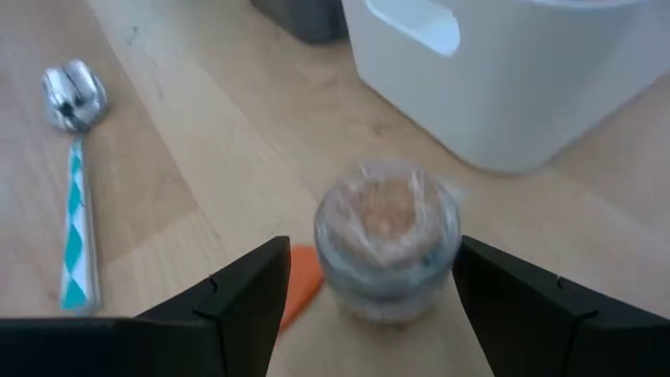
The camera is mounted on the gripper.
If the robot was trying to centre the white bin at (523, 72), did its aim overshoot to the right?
no
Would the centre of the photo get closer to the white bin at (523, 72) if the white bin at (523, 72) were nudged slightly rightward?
no
